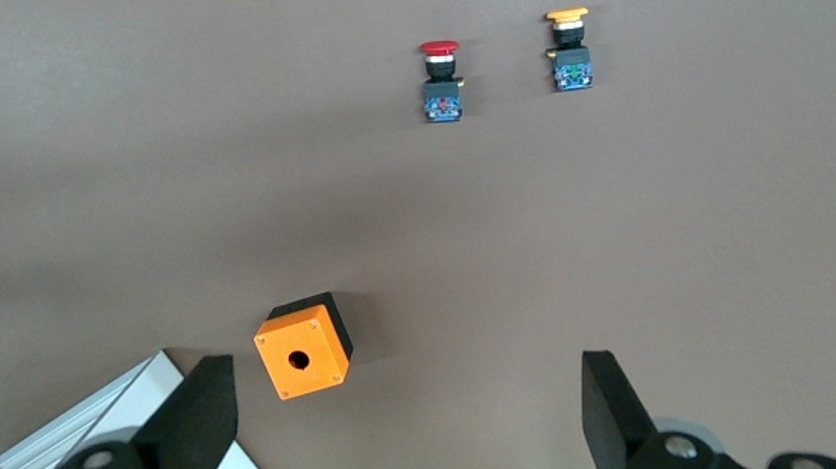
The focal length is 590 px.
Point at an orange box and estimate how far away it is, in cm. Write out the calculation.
Location: (303, 343)
Edge pixels: (290, 304), (318, 389)
Size in pixels = √((318 - 290)² + (389 - 304)²) = 89 px
True size ≈ 9.4 cm
Distance = focal length · true size / size in pixels = 590 · 9.4 / 89 = 62.3 cm
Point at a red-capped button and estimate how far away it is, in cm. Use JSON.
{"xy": [435, 47], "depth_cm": 56.8}
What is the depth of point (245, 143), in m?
0.618
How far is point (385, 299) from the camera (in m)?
0.652
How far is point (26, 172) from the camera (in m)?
0.630
